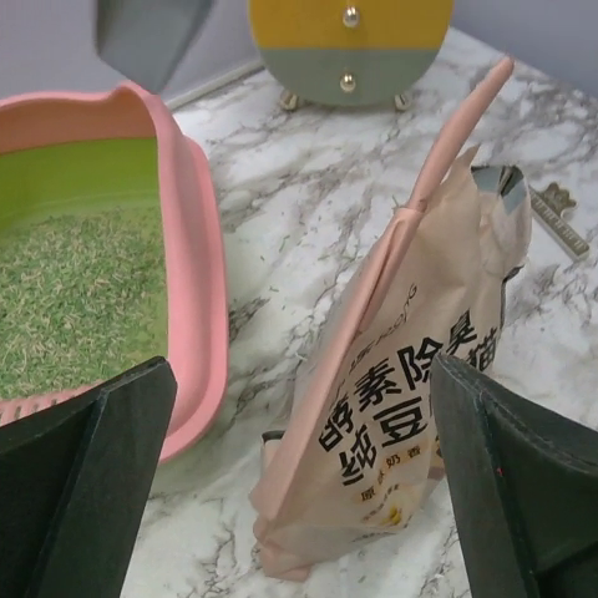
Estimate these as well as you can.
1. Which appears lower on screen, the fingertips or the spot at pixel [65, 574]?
the spot at pixel [65, 574]
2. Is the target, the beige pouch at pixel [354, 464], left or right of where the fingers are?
right
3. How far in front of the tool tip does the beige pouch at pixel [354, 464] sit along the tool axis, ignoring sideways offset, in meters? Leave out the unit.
0.008
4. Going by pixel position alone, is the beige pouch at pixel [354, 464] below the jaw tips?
yes
